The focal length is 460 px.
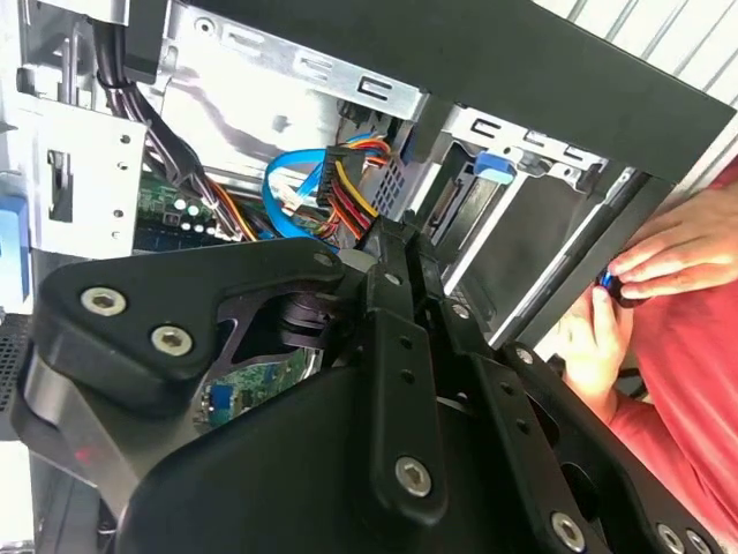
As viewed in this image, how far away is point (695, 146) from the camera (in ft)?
0.640

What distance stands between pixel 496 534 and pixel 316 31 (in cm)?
13.4

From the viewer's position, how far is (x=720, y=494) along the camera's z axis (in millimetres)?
568

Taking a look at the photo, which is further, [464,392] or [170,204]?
[170,204]

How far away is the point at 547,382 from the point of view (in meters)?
0.111

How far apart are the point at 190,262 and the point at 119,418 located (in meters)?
0.033

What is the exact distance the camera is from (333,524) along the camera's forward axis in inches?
2.44

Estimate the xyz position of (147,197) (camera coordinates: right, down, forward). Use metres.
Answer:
(-0.157, -0.054, 0.324)

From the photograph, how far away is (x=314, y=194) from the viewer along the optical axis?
0.975ft

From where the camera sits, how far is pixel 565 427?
0.102 meters

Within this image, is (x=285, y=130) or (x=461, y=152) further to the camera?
(x=285, y=130)

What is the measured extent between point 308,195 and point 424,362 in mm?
223

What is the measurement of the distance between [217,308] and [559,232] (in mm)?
210

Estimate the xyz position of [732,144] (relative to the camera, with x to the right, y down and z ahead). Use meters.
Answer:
(0.353, -0.125, 0.437)

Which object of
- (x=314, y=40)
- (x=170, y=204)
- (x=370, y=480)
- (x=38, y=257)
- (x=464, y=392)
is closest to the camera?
(x=370, y=480)

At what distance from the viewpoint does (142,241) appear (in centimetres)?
31.8

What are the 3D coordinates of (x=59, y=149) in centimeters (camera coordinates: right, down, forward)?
(-10.2, -4.1, 15.0)

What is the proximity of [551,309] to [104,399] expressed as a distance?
0.749 feet

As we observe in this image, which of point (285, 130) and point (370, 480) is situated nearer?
point (370, 480)

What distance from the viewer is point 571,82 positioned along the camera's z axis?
164mm

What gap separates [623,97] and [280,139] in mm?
232

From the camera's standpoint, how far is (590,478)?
3.79 inches

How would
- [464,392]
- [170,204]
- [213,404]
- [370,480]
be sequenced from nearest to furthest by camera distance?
[370,480], [464,392], [170,204], [213,404]
